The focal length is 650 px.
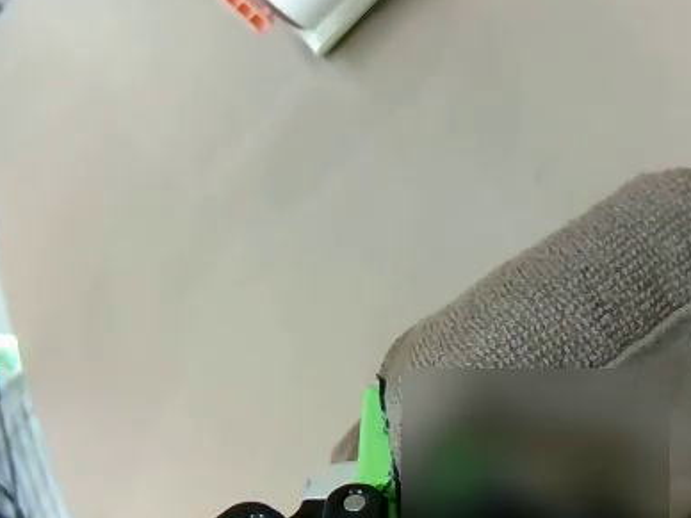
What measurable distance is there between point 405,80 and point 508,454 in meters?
0.205

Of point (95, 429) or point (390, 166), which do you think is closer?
point (390, 166)

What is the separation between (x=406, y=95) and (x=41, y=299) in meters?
0.301

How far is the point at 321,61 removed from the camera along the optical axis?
298 millimetres

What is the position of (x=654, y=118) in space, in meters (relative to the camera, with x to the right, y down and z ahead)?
(0.108, -0.049, 0.207)

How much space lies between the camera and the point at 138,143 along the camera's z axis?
375mm

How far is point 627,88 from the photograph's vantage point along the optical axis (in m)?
0.213

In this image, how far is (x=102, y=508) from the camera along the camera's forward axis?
1.152 feet

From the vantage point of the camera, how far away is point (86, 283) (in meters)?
0.388

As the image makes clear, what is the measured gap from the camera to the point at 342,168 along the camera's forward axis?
0.280 m

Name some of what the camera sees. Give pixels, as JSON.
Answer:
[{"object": "cloth", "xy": [604, 289]}]

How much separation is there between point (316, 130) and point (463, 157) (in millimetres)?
78

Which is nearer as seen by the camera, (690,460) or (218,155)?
(690,460)

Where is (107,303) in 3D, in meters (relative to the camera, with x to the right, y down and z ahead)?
(-0.143, 0.027, 0.372)

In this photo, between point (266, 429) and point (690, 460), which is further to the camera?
point (266, 429)

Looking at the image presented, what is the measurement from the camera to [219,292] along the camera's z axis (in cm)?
31.3

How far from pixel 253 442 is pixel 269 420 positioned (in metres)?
0.014

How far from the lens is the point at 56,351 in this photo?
40.1cm
